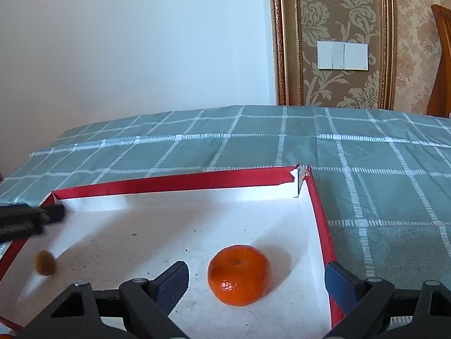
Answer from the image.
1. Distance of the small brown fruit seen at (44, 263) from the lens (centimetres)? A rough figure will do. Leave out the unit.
19
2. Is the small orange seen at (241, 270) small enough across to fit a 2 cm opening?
No
